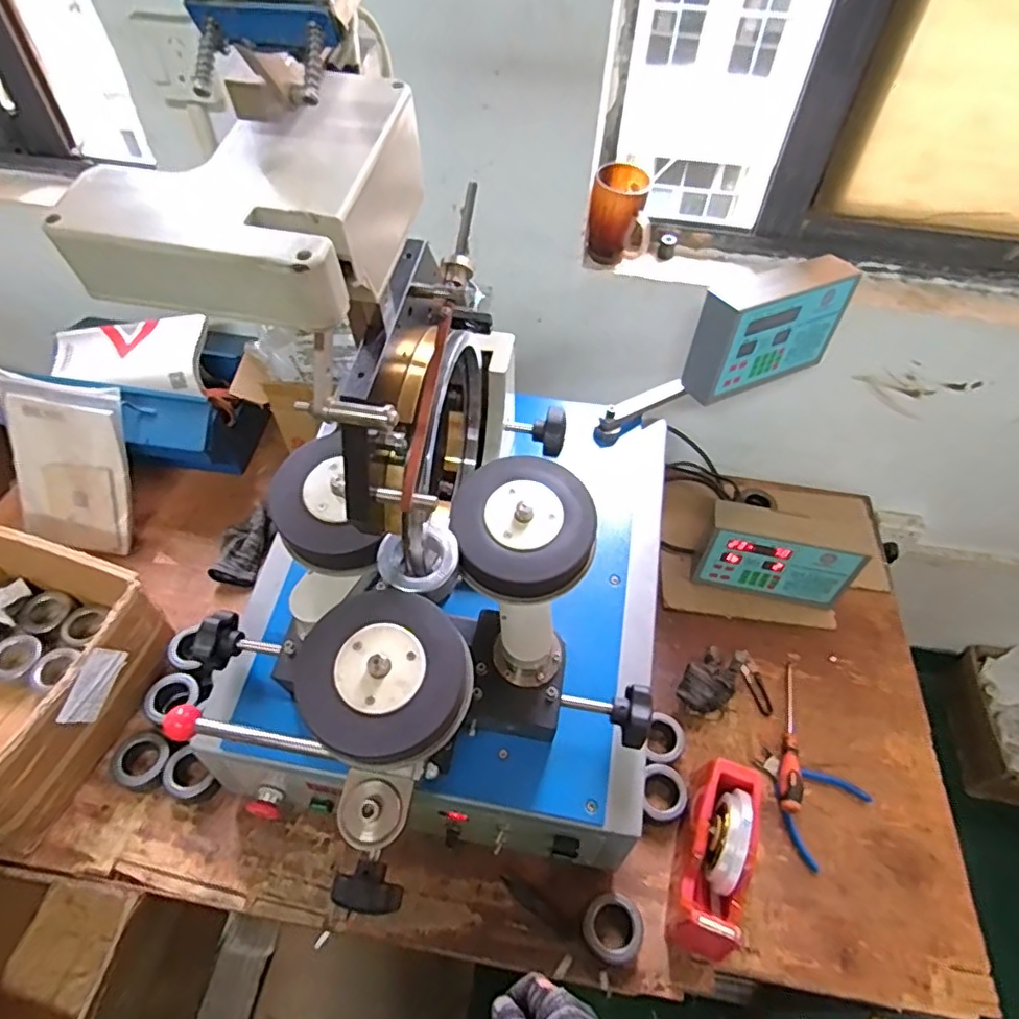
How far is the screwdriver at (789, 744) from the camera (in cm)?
86.9
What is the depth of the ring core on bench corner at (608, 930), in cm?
72.4
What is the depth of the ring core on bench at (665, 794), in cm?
81.3
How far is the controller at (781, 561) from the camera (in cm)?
97.1
